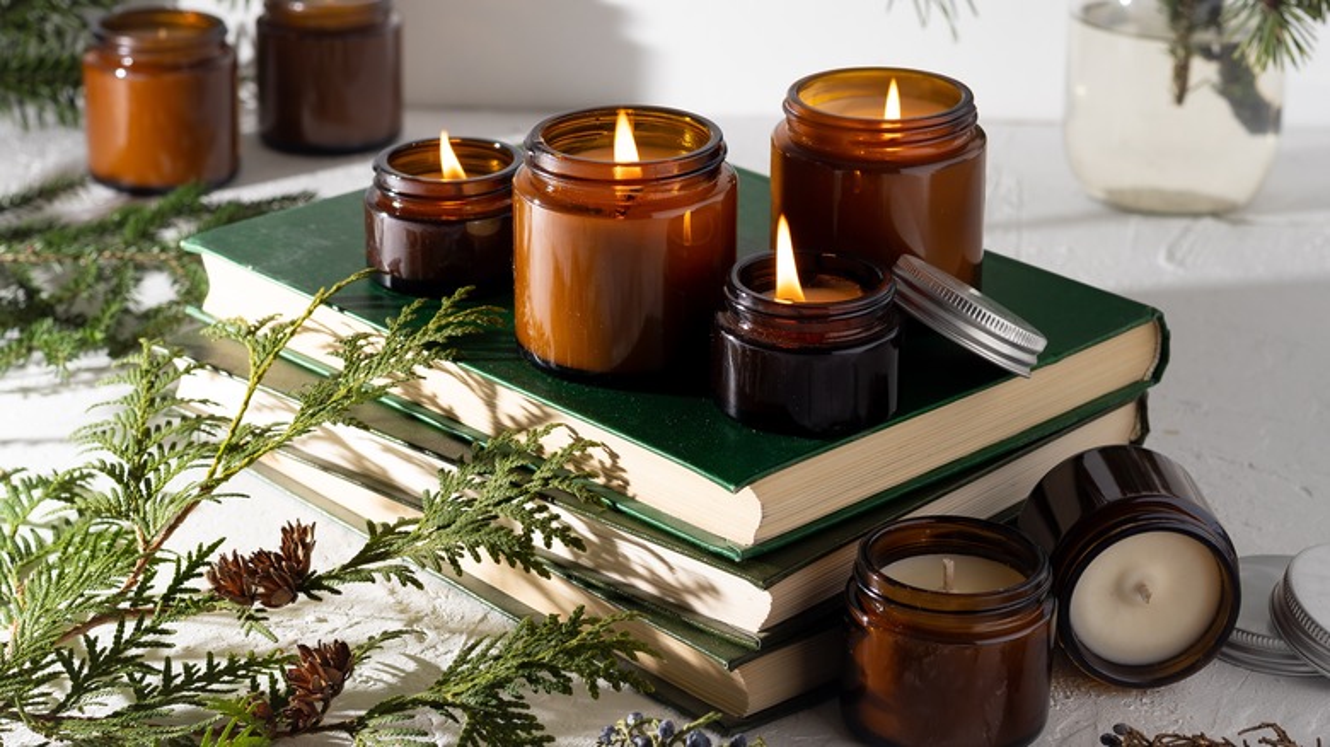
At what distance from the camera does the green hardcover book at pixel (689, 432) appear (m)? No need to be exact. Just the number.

0.81

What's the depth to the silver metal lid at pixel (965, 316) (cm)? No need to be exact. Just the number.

83

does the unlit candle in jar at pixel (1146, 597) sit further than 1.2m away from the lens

No.

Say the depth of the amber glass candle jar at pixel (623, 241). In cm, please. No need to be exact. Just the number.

82

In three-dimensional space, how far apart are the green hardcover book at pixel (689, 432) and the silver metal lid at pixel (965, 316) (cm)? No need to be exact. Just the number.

9

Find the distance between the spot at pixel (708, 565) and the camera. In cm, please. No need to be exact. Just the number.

80

